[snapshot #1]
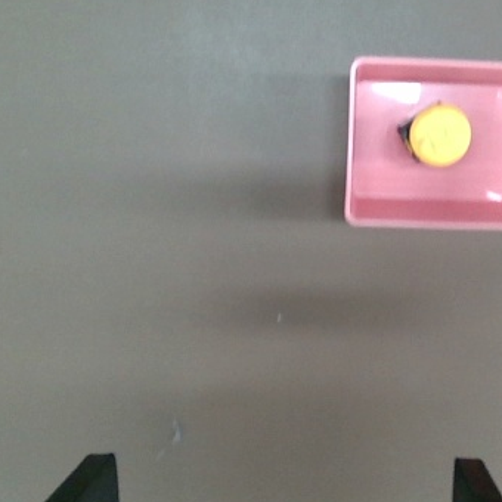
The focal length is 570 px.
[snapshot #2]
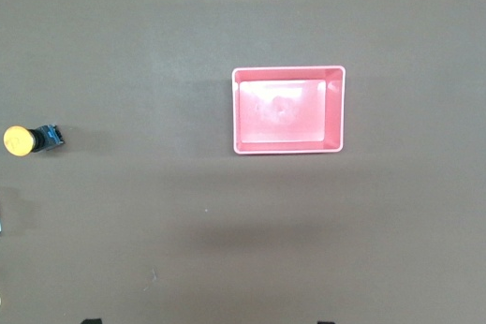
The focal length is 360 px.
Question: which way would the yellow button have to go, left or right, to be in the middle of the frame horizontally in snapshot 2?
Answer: right

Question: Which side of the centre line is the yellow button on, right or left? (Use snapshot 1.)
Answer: right

